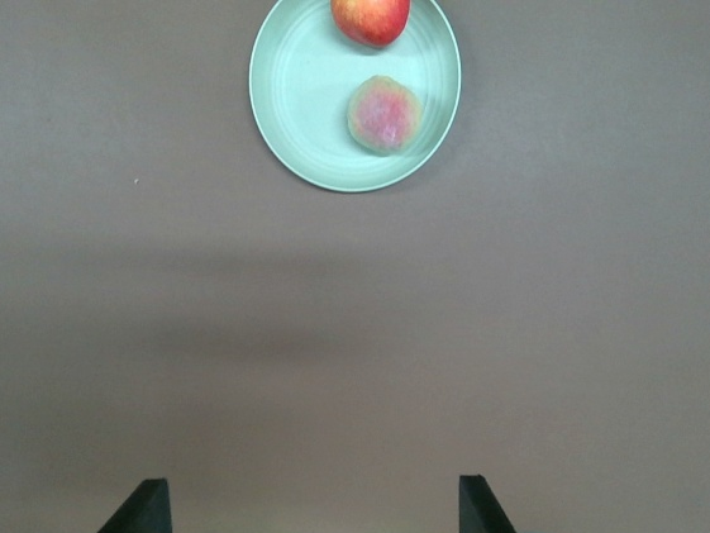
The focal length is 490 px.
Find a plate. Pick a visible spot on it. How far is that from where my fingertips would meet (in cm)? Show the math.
Where the fingertips would meet: pixel (314, 484), depth ≈ 16.4 cm
Plate: pixel (306, 68), depth ≈ 53.6 cm
Forward = object depth - fingertip depth = 53.6 - 16.4 = 37.2 cm
Right of the fingertips ≈ -3.4 cm
Down from the fingertips ≈ -32.0 cm
Total distance = √(forward² + right² + down²) = √(37.2² + (-3.4)² + (-32.0)²) = 49.2 cm
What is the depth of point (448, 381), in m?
0.61
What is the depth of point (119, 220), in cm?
59.0
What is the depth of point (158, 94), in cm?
55.4
